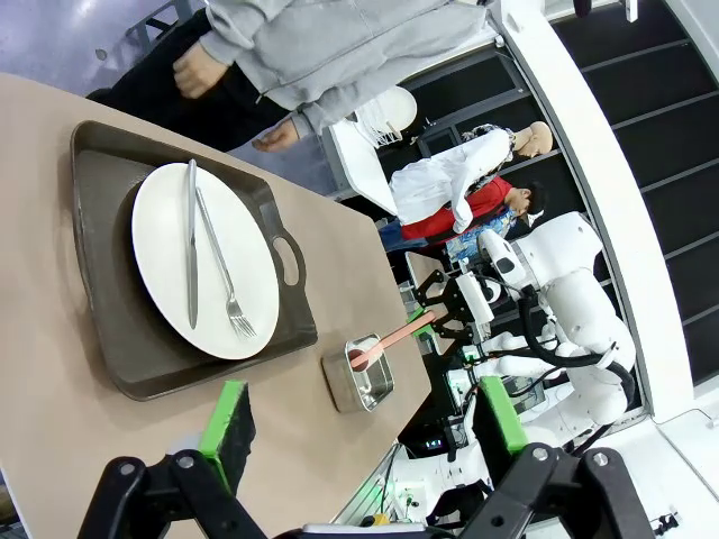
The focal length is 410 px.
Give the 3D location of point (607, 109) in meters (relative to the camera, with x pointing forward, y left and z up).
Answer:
(3.595, -2.698, 1.803)

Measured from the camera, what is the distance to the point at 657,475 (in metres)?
2.592

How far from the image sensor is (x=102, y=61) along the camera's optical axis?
134.0 centimetres

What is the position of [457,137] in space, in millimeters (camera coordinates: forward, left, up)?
(4421, -1144, 1588)

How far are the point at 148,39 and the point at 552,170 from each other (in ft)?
12.955

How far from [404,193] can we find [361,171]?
581 mm

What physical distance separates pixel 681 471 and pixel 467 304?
3605 millimetres

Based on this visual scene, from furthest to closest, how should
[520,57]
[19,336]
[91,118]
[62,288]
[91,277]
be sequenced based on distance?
[520,57], [91,118], [91,277], [62,288], [19,336]

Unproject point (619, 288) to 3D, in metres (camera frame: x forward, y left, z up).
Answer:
(3.713, -2.765, -0.130)

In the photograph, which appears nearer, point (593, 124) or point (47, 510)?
point (47, 510)

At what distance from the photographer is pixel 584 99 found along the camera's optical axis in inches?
144.48

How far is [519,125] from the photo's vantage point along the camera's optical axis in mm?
4169

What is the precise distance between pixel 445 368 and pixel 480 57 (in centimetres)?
390.3

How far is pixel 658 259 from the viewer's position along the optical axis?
345.8cm

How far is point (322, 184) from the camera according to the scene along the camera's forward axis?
3301 mm

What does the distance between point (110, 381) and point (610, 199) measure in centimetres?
446.4

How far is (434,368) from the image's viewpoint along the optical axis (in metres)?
2.068

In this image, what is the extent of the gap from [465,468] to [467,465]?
12 mm

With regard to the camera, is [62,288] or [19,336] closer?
[19,336]

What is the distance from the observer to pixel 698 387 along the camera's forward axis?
10.777ft

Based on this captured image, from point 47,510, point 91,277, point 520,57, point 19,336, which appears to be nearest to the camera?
point 47,510

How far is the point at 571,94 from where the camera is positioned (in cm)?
372.1

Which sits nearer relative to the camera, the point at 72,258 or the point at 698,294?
the point at 72,258
